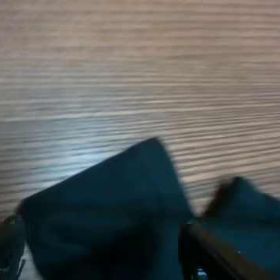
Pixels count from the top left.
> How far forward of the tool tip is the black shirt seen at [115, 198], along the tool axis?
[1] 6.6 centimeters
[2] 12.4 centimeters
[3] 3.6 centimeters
[3]
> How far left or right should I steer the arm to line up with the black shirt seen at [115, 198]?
right: 0.7 centimeters
